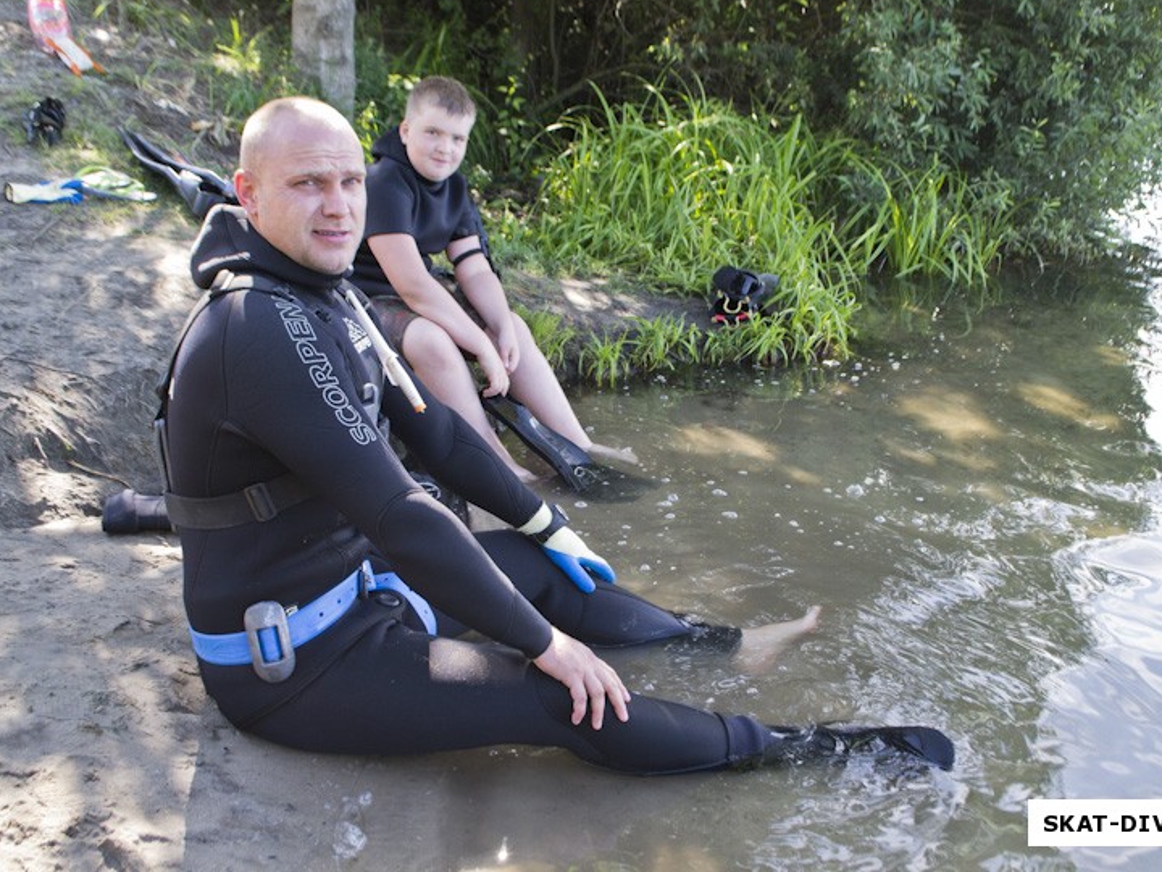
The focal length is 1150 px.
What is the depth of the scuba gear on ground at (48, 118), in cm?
564.8
